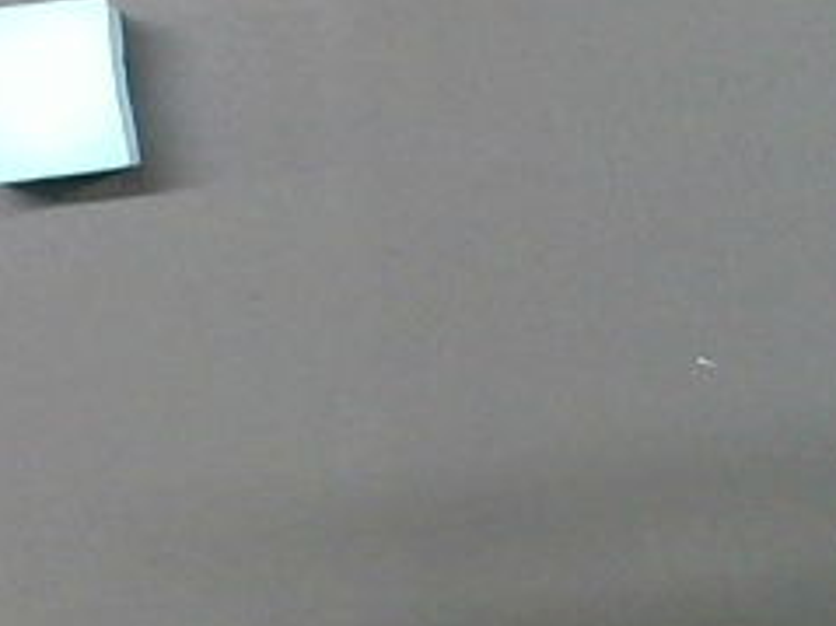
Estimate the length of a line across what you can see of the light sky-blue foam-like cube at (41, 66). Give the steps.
Actual span ≈ 6.3 cm
Endpoints: (33, 5), (57, 175)
Apparent span = √((57 - 33)² + (175 - 5)²) = 172 px
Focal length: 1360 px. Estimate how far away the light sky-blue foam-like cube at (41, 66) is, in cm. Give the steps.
Distance from the camera = focal length × actual span / apparent span = 1360 × 6.3 / 172 = 49.8 cm
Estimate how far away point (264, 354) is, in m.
0.568
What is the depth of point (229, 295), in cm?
56.4
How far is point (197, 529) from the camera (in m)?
0.581
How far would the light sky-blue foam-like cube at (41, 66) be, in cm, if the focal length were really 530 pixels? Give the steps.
Distance from the camera = focal length × actual span / apparent span = 530 × 6.3 / 172 = 19.4 cm
